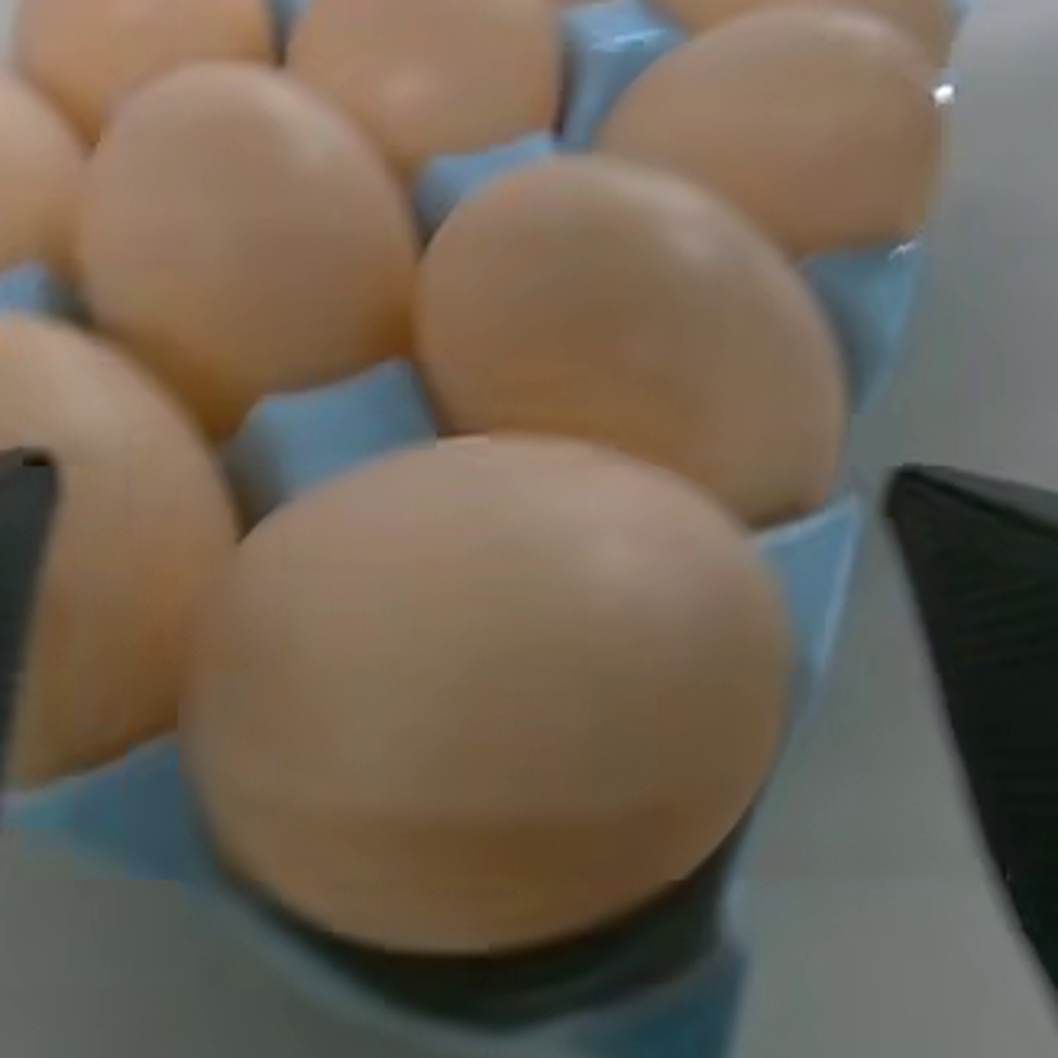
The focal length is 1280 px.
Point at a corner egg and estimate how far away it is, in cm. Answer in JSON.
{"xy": [490, 690], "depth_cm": 8.3}
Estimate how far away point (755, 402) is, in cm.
12.1
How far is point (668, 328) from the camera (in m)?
0.12
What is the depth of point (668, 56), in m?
0.17
